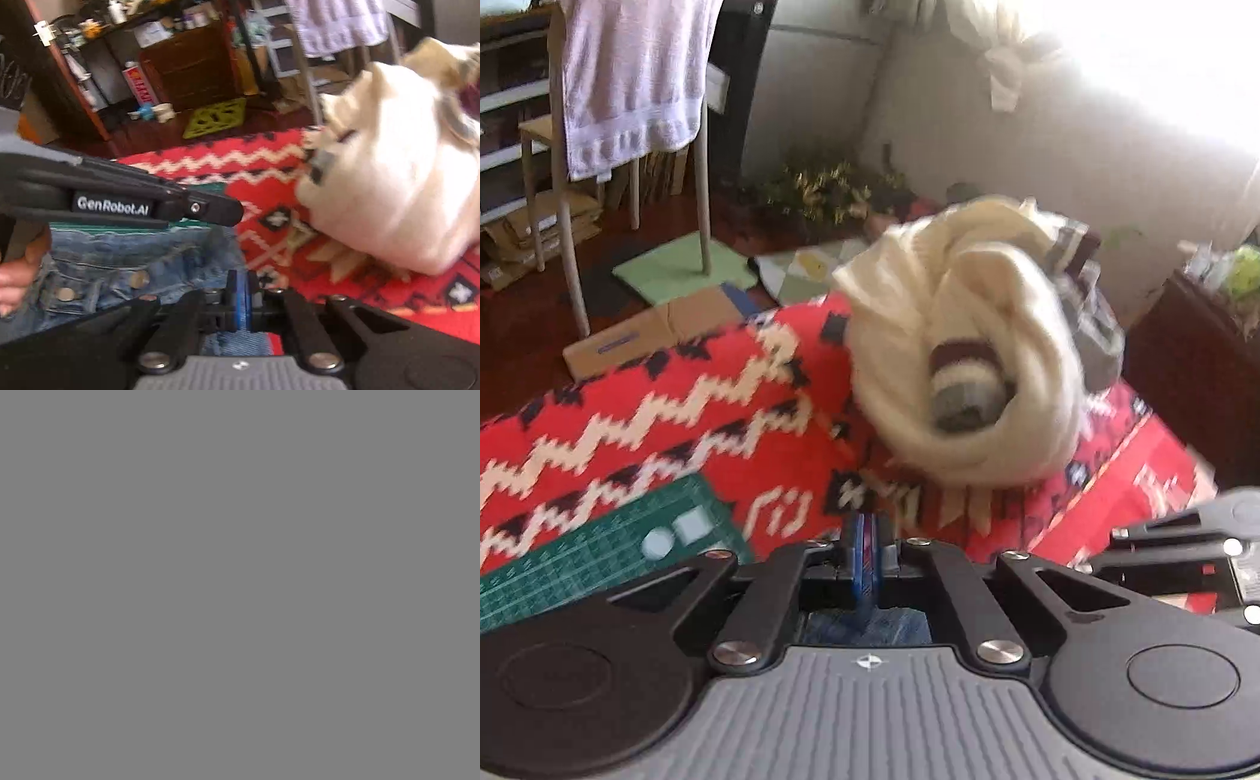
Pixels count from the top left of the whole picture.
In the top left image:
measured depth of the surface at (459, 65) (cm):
14
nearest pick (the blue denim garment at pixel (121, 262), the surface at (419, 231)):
surface at (419, 231)
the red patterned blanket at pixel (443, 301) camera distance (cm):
14
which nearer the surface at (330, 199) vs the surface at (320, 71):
surface at (330, 199)
